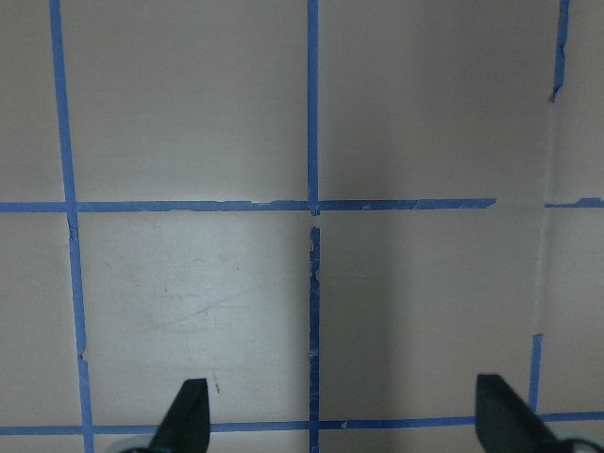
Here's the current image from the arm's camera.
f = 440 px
What is the distance between the camera and the spot at (432, 250)?
Answer: about 17.9 inches
Find the depth of the spot at (494, 357).
Answer: about 18.7 inches
Range to the spot at (203, 19)?
Answer: about 16.3 inches
What's the camera's distance to the spot at (148, 346)?
Answer: about 18.1 inches
What's the z-distance of the spot at (482, 351) from the camera?
Answer: about 18.7 inches
How far apart are the spot at (148, 346) and the spot at (203, 19) in real space, point to point?
Answer: about 13.1 inches
